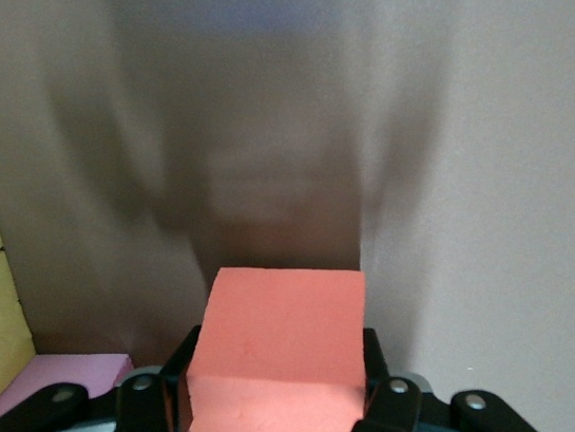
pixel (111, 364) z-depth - 0.21 meters.
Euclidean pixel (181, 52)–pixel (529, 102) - 0.13 meters.
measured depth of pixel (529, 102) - 0.14 meters.
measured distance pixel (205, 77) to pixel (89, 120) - 0.05 meters.
